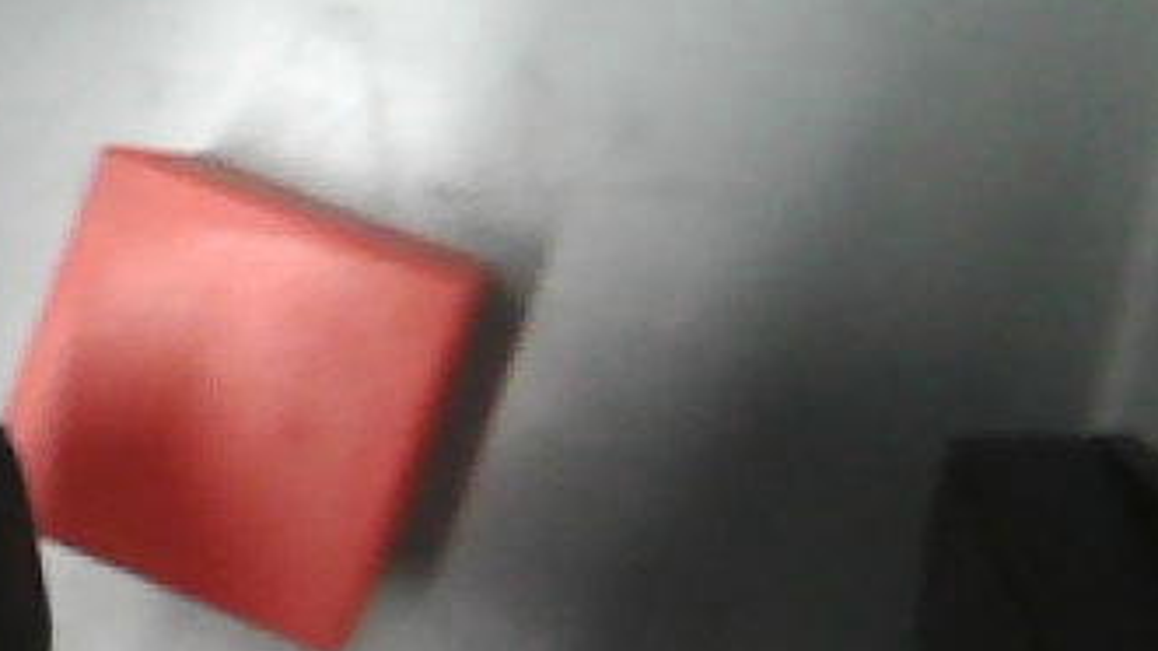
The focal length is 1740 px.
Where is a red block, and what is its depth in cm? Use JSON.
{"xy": [236, 372], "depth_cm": 15.5}
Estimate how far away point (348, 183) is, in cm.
19.3
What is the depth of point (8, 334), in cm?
19.8
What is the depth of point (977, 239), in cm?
18.5
